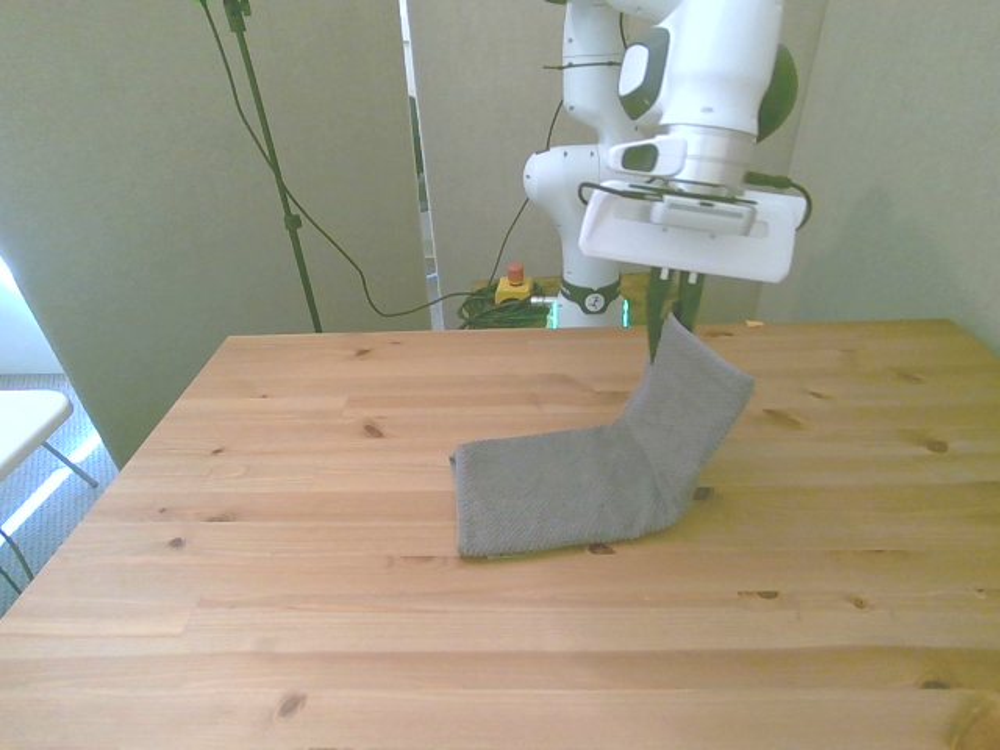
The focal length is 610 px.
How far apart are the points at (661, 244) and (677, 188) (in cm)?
5.2
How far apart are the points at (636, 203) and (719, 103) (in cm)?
10.5
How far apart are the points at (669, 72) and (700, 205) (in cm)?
12.0
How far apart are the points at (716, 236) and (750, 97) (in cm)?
11.8
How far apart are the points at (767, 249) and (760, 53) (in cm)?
16.4
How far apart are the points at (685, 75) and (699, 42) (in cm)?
2.6
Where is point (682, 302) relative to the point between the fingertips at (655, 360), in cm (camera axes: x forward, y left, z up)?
-3.2, -1.8, 5.6
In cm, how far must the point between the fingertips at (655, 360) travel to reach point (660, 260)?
10.6
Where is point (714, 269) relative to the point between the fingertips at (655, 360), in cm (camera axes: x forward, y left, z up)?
-5.2, -4.3, 8.5
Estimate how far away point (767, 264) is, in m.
0.566
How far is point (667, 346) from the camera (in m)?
0.608
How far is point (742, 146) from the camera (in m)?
0.523
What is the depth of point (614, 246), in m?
0.577
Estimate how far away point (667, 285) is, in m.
0.590
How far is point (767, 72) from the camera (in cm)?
51.1
